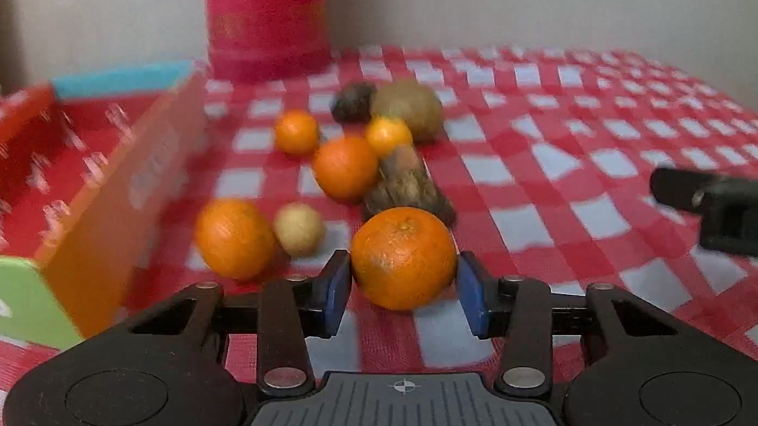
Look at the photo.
- Please work out how wide the small beige fruit at pixel (299, 229) is.
- approximately 2.4 cm
- how far is it the dark rough fruit at pixel (408, 192) to the brown kiwi at pixel (408, 110)
- approximately 9.6 cm
- Which is farther away in this picture, the brown kiwi or the coloured cardboard box?
- the brown kiwi
